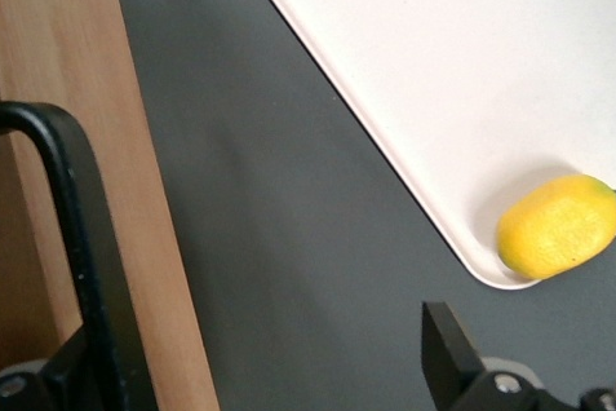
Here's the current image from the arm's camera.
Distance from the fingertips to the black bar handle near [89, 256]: 6.3 cm.
